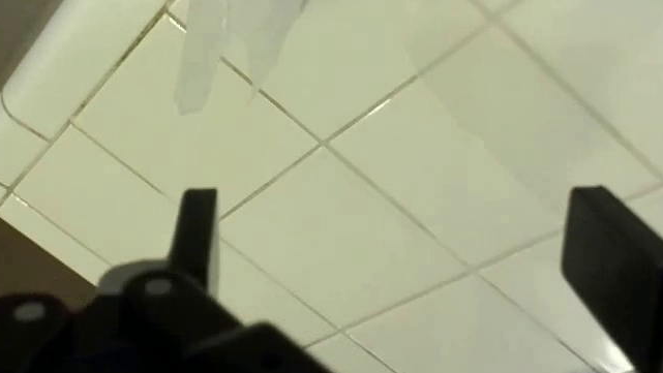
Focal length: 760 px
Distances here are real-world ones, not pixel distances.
the point at (16, 268) → the point at (552, 191) length: 245.1cm.
greater camera distance (the point at (454, 54), the point at (16, 268)): The point at (16, 268).
viewer distance to the point at (255, 112): 38.8cm.
